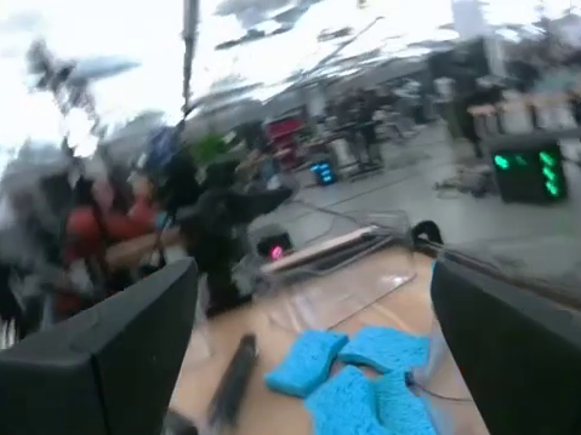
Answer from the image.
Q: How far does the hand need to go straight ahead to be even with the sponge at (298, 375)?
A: ~26.5 centimeters
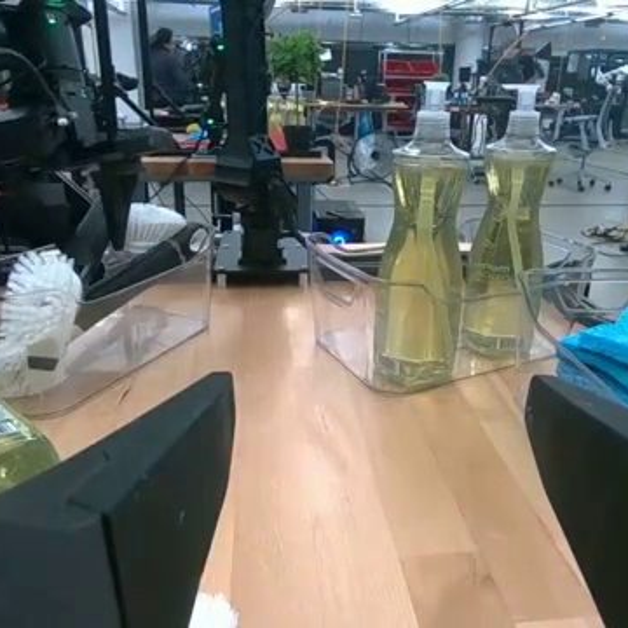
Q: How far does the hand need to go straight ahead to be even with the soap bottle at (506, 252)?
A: ~41.4 centimeters
